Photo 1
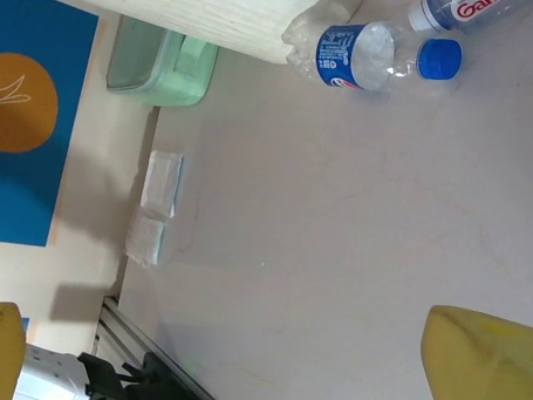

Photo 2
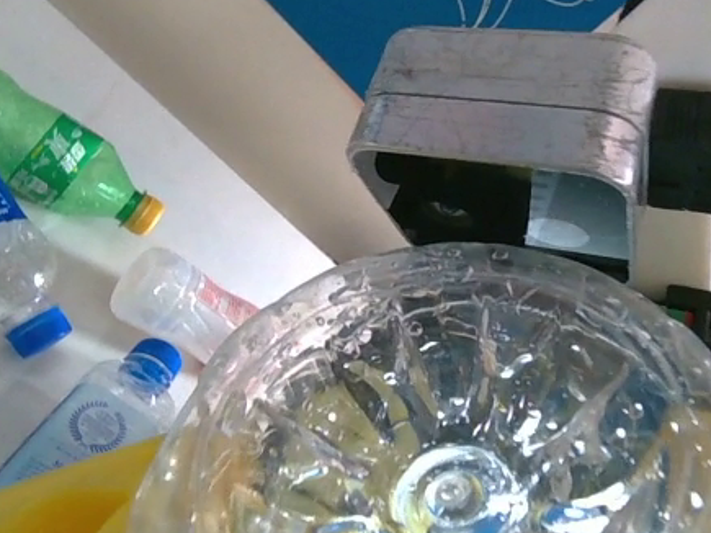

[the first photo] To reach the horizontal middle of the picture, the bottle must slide left.
